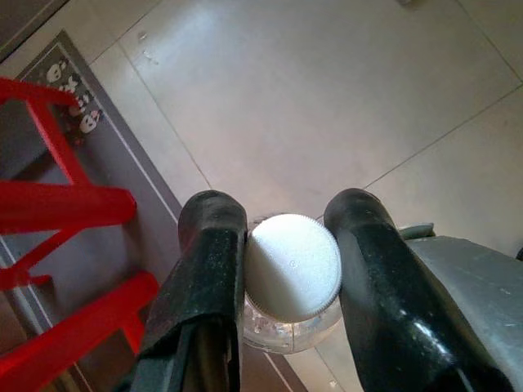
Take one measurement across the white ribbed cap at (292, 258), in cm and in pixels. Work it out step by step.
True size ≈ 2.7 cm
Edge pixels: (292, 214), (292, 322)
Size in pixels = 322 - 214 = 108 px
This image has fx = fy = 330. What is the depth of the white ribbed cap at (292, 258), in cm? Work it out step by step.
Depth = focal length * true size / size in pixels = 330 * 2.7 / 108 = 8.3 cm
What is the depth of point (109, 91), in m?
0.764
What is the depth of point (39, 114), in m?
0.694
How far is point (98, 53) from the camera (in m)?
0.770
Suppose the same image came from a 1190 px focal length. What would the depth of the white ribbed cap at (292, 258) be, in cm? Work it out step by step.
Depth = focal length * true size / size in pixels = 1190 * 2.7 / 108 = 29.8 cm
